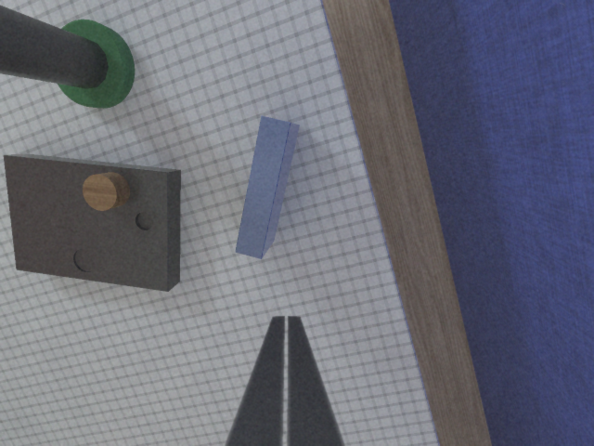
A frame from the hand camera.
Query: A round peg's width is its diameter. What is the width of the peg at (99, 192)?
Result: 39 millimeters.
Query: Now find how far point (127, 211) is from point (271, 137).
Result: 199 millimeters.
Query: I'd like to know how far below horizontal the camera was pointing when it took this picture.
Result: 75°.
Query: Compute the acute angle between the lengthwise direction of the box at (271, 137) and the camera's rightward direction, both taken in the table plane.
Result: 77°.
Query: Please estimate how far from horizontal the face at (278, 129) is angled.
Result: 0°.
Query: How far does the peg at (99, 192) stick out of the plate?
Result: 25 millimeters.
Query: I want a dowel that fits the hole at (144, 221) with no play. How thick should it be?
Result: 22 millimeters.
